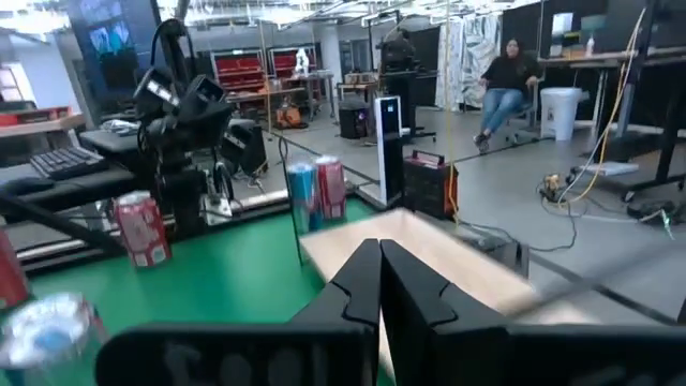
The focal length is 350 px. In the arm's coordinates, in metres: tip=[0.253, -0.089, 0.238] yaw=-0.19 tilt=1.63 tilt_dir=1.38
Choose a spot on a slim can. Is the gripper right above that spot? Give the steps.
Slim can: at (54, 330)
Spot straight below the gripper: below the picture
Error right in the picture: about -0.236 m
Error up in the picture: about 0.112 m
Picture right, in the arm's axes = (cos(yaw), sin(yaw)) = (cos(-0.19), sin(-0.19)) = (0.982, -0.189)
Picture up, in the arm's axes = (-sin(yaw), cos(yaw)) = (0.189, 0.982)
Move = error right * picture right + error up * picture up = -0.236 * (0.982, -0.189) + 0.112 * (0.189, 0.982) = (-0.211, 0.155) m
New position = tip + move = (0.253, -0.089) + (-0.211, 0.155) = (0.042, 0.066) m
Length of the move = sqrt((-0.211)^2 + 0.155^2) = 0.262 m
Lined up (within 0.02 m)? 0.262 >= 0.02, so no
